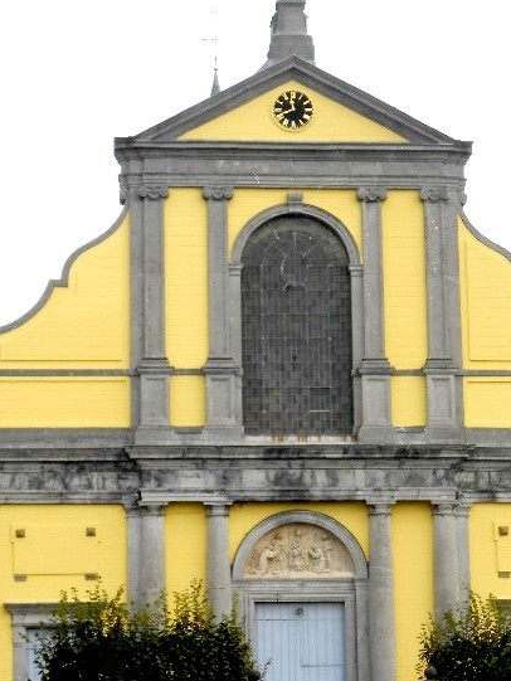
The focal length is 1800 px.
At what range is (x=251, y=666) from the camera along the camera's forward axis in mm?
30001

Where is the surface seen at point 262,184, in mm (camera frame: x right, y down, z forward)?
(141, -3159, 36538)

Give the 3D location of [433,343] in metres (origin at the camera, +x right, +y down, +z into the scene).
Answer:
(3.57, 0.05, 36.07)

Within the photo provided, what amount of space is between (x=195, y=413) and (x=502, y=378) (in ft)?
20.5

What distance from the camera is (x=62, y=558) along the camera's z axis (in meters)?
35.0

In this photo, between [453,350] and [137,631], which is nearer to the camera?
[137,631]

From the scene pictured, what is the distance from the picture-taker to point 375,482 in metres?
35.1

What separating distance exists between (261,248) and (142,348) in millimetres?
3181

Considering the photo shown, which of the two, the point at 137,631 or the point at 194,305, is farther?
the point at 194,305

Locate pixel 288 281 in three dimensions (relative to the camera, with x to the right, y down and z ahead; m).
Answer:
(0.67, -1.19, 36.38)

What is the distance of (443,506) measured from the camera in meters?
35.1

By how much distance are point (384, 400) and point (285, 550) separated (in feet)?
11.7

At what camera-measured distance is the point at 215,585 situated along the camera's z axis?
34.6 m

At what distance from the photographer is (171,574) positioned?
34843 millimetres

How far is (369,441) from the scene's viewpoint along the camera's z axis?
116ft

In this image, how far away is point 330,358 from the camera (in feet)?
119

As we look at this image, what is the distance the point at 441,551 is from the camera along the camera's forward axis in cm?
3496

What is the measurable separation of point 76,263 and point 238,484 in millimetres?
5601

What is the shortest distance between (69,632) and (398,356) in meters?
9.41

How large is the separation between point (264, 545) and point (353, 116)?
8953 mm
